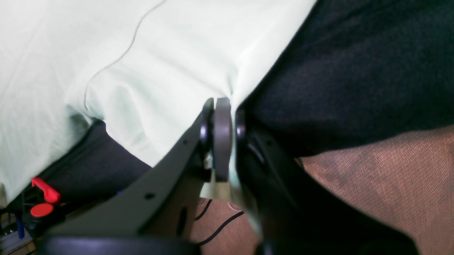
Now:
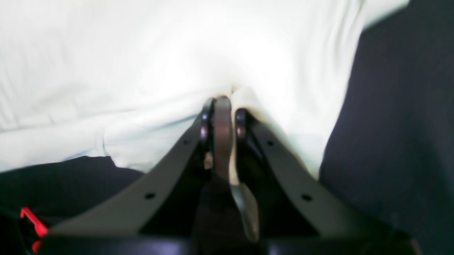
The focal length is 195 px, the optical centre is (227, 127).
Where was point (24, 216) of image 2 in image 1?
[34, 185]
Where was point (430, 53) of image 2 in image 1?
out of view
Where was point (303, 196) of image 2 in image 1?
on the gripper
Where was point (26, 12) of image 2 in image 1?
out of view
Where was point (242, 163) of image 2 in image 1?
on the gripper
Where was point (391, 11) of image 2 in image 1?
out of view
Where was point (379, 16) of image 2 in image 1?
out of view
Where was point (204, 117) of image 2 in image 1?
on the gripper
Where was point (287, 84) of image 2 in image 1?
out of view
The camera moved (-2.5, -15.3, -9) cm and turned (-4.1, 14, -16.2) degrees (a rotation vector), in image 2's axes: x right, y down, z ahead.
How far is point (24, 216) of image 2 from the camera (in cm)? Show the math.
Match in image 1: (34, 185)
Lens distortion: too large to triangulate
Depth by eye: about 28.0 cm
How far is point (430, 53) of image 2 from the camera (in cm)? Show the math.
Match in image 1: out of view, so can't triangulate
Depth by eye: about 14.1 cm
